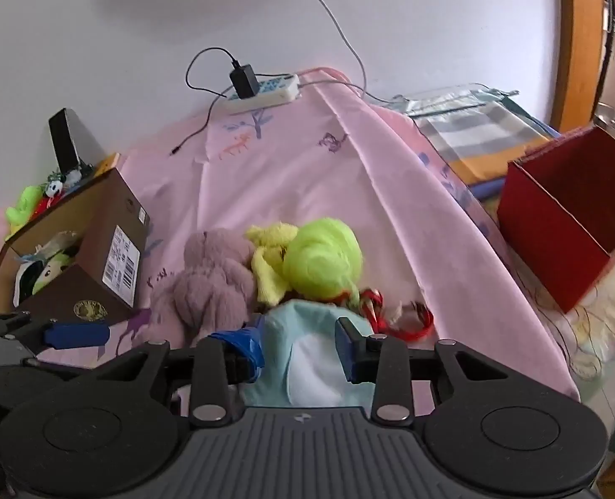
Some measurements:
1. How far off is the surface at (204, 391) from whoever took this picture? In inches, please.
I'd estimate 2.5 in.
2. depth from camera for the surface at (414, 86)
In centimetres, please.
75.6 cm or so.
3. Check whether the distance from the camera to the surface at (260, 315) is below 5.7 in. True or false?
false
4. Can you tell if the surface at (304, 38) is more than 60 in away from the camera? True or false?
false
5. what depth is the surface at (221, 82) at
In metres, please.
0.643 m.
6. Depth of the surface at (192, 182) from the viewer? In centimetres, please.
It's about 48.7 cm away.
